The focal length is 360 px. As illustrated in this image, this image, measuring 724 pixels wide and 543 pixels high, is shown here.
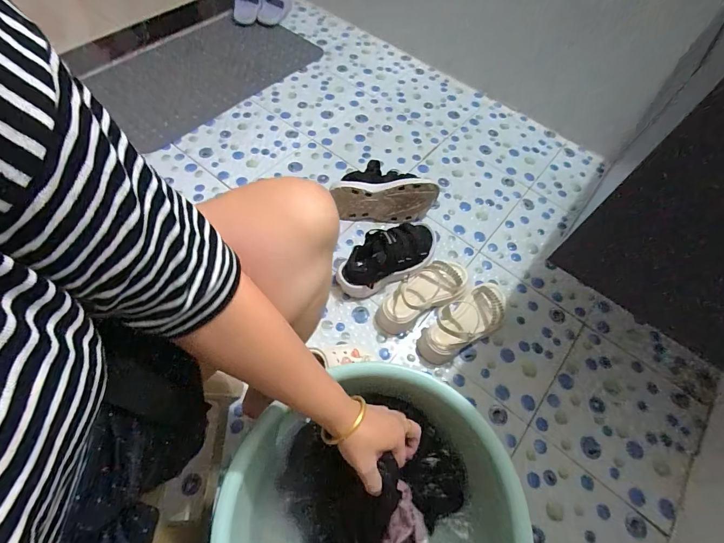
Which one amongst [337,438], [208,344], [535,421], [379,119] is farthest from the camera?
[379,119]

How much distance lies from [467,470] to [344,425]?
0.230 m

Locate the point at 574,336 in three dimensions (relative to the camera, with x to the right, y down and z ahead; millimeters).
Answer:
(500, 152, 856)

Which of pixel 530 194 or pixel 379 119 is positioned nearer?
pixel 530 194

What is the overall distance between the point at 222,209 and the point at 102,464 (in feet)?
0.783

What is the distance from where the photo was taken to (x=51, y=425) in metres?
0.177

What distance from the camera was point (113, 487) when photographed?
0.315 meters

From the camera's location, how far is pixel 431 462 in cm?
48.3

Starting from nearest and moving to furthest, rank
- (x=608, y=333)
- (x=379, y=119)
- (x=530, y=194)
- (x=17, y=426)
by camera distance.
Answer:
(x=17, y=426)
(x=608, y=333)
(x=530, y=194)
(x=379, y=119)

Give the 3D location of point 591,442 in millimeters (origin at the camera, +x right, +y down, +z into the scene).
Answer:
(468, 349, 743)

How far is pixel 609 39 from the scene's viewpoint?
1100 millimetres

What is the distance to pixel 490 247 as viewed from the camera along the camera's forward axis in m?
0.968

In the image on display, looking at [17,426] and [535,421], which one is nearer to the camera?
[17,426]

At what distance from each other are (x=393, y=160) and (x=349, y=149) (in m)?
0.140

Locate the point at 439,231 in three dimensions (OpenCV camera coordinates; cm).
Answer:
(21.0, -10.8, 98.1)

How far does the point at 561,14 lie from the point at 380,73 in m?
0.586

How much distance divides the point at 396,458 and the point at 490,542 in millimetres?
182

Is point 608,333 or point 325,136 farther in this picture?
point 325,136

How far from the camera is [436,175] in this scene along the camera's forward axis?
1.073m

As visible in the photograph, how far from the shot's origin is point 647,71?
1154 millimetres

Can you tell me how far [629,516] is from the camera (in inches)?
26.97

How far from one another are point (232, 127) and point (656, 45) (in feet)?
4.225

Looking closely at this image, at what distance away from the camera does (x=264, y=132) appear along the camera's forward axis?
44.28 inches
